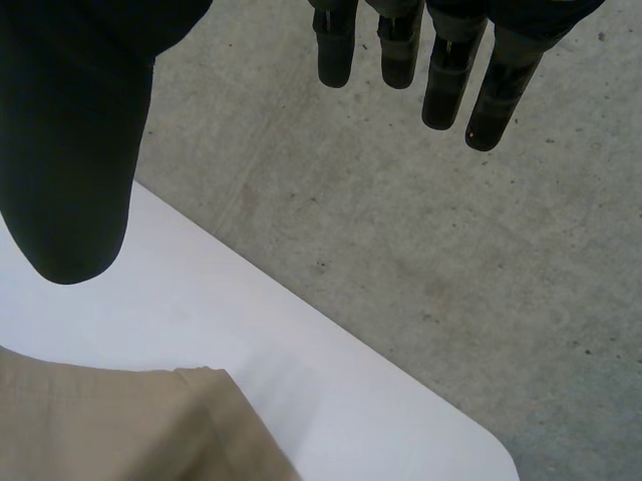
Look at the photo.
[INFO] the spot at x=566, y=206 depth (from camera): 0.600 metres.
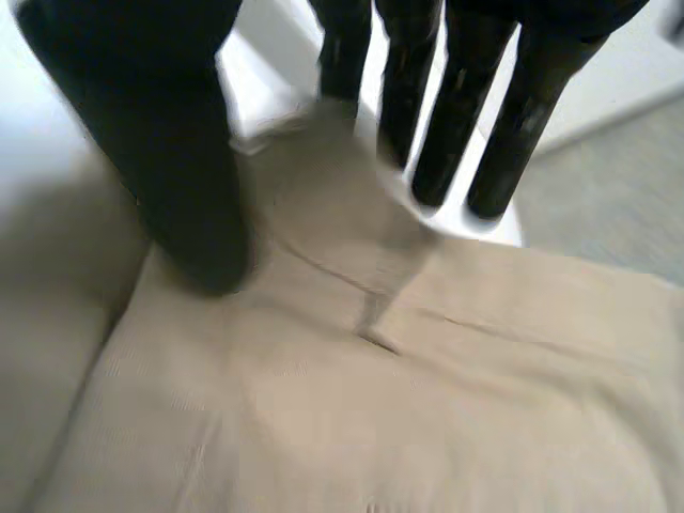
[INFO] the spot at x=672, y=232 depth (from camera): 0.617 metres.
